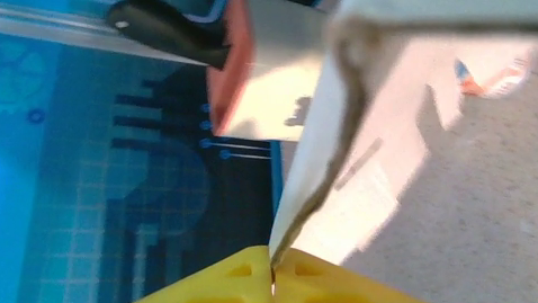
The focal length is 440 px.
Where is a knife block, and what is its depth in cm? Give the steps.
Pixel: (260, 92)
Edges: (244, 137), (284, 0)
Span in the image = sqrt((284 - 244)**2 + (137 - 0)**2) = 143 px
Real span ~ 15.3 cm
Distance from the camera = focal length * real span / span in the image = 440 * 15.3 / 143 = 47.1 cm
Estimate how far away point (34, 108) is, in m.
0.743
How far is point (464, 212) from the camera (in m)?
0.406
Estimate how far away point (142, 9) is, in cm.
42.4
